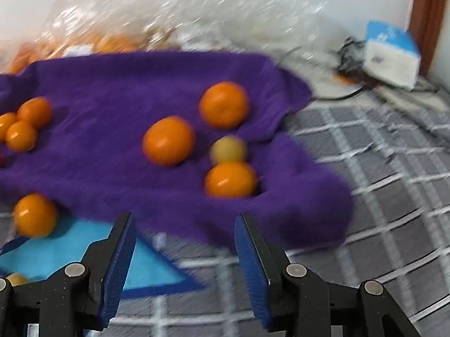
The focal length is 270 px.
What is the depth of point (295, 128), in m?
0.251
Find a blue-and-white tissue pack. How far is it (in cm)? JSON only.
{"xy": [392, 57], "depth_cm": 28.2}
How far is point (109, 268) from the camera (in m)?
0.075
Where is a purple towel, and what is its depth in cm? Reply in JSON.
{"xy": [88, 163], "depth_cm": 23.2}
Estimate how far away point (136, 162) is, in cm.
23.0
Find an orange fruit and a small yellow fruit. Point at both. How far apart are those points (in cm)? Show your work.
Orange fruit: at (169, 139), depth ≈ 20.8 cm
Small yellow fruit: at (229, 149), depth ≈ 20.4 cm
Gap across the image ≈ 4.7 cm
Depth gap = 20.8 - 20.4 = 0.4 cm
Straight-line distance = √(gap across the image² + depth gap²) = √(4.7² + 0.4²) = 4.7 cm
